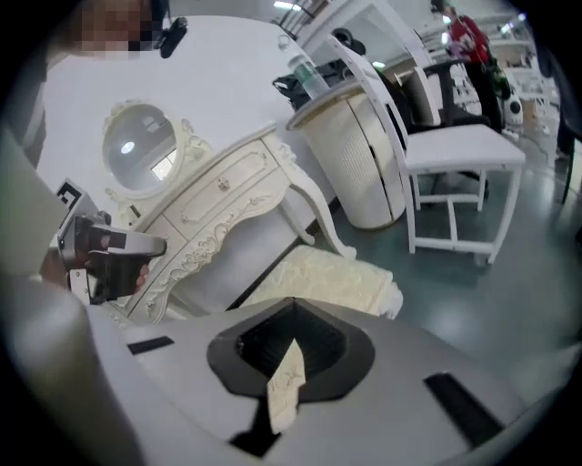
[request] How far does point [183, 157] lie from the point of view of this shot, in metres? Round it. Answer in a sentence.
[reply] The estimated depth of point [183, 157] from the camera is 0.58 metres.
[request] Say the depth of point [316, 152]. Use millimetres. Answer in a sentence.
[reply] In camera coordinates, point [316, 152] has a depth of 666 millimetres.
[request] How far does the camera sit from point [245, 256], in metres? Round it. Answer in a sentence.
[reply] Looking through the camera, point [245, 256] is about 0.92 metres away.
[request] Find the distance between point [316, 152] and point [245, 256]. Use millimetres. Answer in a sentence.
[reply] From point [316, 152] to point [245, 256] it is 793 millimetres.
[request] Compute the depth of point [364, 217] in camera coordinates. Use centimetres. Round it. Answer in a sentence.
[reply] The depth of point [364, 217] is 77 centimetres.
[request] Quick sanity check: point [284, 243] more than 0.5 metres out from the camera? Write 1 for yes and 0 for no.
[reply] 1
